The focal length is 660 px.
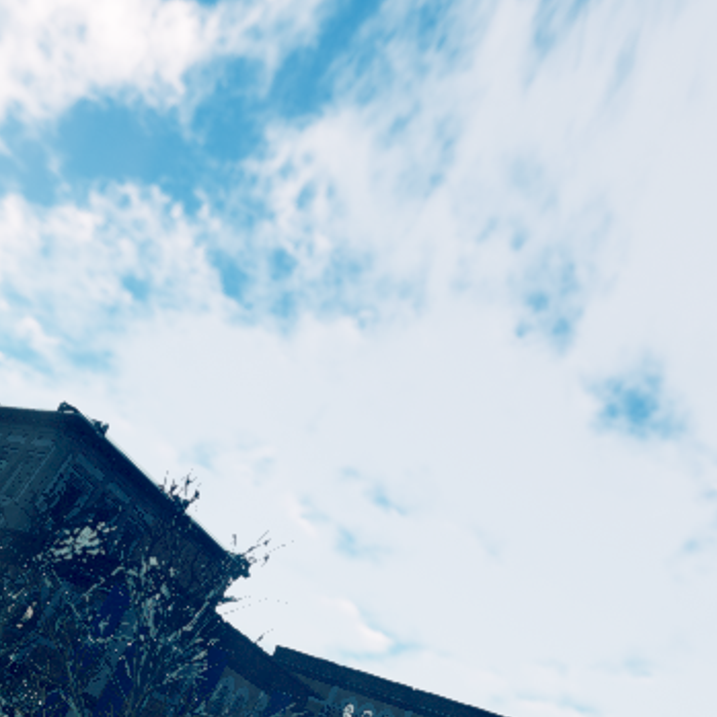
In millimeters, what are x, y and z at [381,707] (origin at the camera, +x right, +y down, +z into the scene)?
(1048, 16447, 28404)

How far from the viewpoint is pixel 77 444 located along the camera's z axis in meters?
22.7

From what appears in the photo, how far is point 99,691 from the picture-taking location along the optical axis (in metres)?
15.1

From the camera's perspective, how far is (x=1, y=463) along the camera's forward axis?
23391 millimetres

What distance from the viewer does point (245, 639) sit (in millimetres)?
19541

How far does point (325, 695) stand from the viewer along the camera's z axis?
97.6ft

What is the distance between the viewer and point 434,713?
27211mm

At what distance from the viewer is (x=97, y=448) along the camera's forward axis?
76.6ft

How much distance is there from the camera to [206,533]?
2726 cm

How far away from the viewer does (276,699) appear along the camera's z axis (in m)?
20.5
